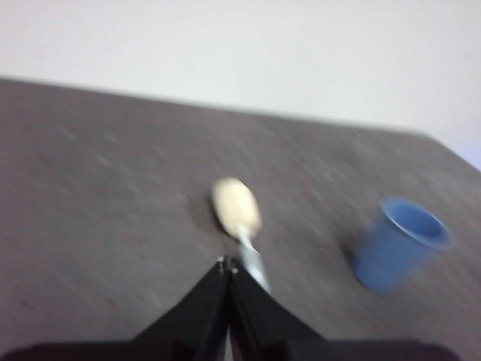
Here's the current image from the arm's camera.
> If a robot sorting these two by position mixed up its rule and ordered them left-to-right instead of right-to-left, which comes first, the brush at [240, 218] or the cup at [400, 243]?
the brush
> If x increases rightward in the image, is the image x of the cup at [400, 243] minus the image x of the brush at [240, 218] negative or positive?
positive
